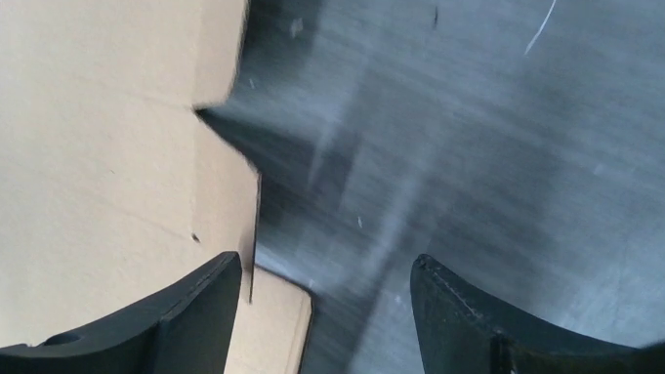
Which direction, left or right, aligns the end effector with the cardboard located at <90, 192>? Left
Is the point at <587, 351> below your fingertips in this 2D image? Yes
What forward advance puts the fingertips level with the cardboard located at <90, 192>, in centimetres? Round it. ~6 cm
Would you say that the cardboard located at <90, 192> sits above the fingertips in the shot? Yes
